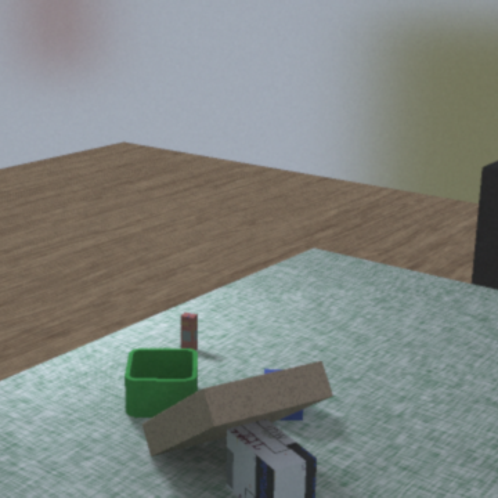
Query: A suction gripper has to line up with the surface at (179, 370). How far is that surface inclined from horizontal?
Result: about 90 degrees
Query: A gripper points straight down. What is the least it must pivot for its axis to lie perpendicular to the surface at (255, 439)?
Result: about 0 degrees
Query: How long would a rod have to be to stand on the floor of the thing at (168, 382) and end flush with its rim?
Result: about 0.04 metres
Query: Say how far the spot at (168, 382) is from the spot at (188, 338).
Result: about 0.19 metres
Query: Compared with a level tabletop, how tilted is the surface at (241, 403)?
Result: about 54 degrees
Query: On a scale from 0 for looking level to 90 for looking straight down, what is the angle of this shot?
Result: about 18 degrees
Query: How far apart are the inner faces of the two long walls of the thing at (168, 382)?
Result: about 0.07 metres
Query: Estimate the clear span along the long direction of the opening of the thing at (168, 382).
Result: about 0.08 metres
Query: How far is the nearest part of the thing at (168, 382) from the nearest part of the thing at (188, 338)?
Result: about 0.09 metres
